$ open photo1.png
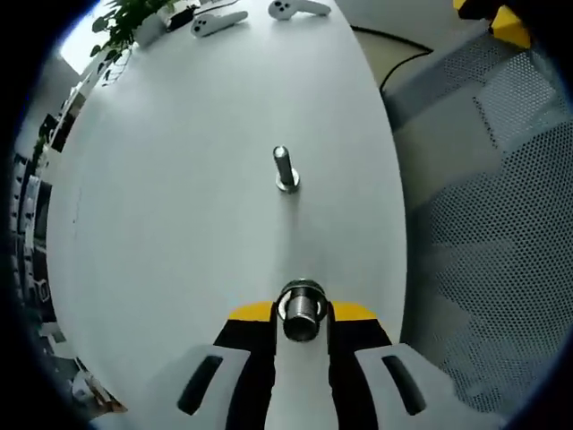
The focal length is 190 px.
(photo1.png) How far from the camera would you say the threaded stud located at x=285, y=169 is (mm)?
around 130 millimeters
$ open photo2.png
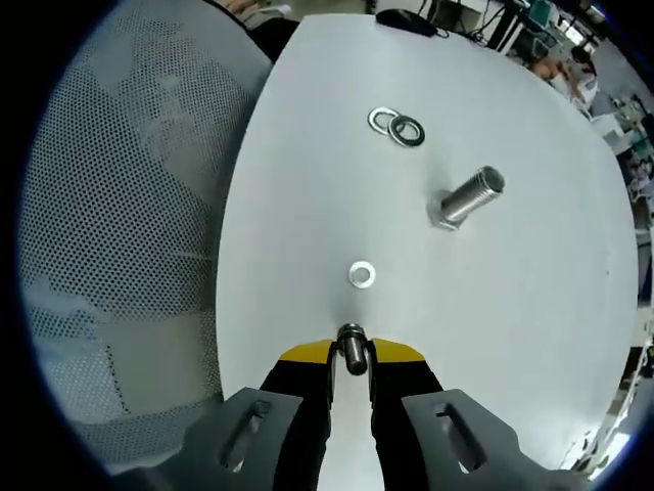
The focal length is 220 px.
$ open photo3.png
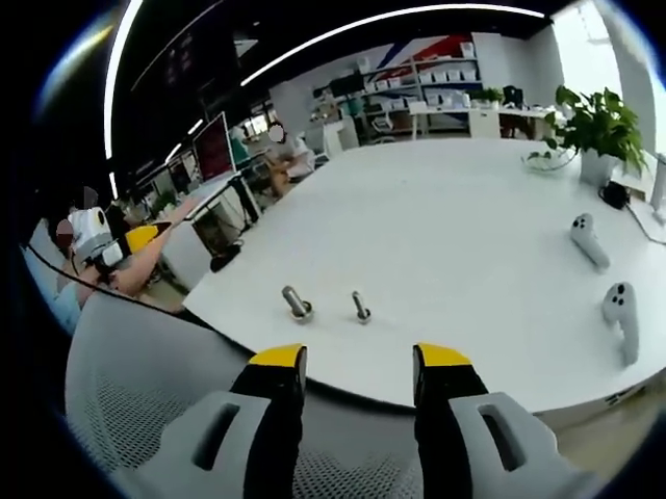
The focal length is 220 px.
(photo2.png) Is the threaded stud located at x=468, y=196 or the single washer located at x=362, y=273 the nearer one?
the threaded stud
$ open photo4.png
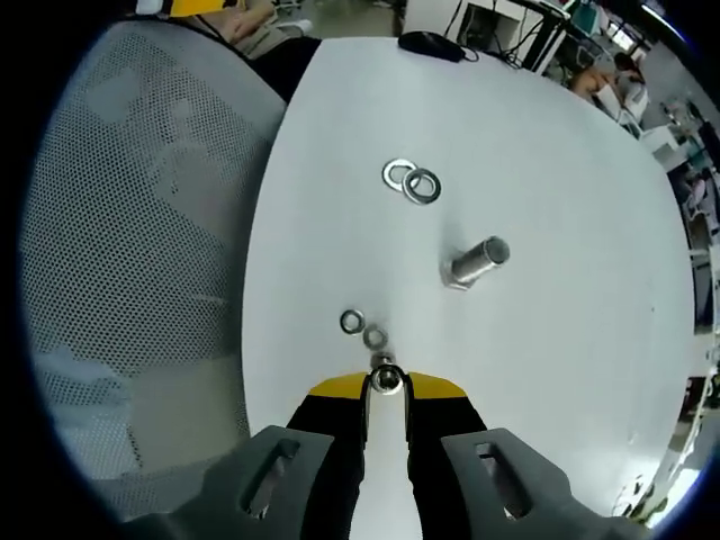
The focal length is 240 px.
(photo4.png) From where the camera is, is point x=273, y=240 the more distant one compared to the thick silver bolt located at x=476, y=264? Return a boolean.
true
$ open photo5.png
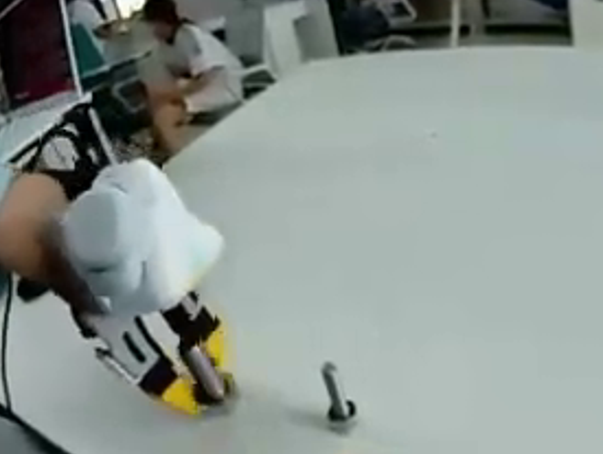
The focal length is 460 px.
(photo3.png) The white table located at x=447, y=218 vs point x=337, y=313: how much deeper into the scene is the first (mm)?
around 108 millimeters
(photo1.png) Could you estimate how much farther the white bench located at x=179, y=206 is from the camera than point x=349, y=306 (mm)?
around 83 millimeters
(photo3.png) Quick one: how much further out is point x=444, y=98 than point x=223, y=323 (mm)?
around 3485 millimeters
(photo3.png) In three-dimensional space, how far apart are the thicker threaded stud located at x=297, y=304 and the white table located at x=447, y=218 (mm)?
around 353 millimeters
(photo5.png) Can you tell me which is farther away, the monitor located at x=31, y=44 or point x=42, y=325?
the monitor located at x=31, y=44
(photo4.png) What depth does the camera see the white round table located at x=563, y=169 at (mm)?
around 228 millimeters
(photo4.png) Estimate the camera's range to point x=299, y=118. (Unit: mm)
around 230 millimeters
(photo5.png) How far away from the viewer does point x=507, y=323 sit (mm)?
around 339 millimeters
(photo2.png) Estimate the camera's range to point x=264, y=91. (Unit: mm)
around 196 millimeters
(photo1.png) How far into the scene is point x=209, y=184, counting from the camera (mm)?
around 177 millimeters
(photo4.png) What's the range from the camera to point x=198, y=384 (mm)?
around 170 millimeters
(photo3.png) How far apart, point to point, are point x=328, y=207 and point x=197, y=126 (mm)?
around 5728 millimeters
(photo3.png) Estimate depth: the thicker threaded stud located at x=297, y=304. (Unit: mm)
around 332 millimeters
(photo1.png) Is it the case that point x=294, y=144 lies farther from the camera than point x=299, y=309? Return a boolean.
true
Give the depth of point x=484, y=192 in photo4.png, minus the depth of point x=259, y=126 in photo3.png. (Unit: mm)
-4590 millimeters
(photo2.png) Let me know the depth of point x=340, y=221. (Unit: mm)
around 166 millimeters
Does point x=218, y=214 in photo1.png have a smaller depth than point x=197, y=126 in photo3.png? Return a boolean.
true
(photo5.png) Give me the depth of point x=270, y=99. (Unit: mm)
around 1065 millimeters
